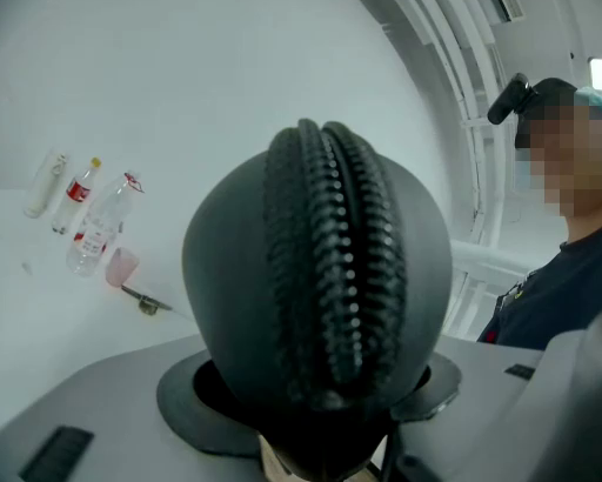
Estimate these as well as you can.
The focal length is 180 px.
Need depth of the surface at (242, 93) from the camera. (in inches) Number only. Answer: 19.0
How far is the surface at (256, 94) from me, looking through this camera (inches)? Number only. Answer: 19.9
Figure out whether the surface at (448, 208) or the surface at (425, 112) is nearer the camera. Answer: surface at (425, 112)
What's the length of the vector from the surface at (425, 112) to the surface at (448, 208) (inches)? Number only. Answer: 41.0
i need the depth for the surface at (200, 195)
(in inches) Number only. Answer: 19.7
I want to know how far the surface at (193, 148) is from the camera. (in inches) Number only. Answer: 18.1
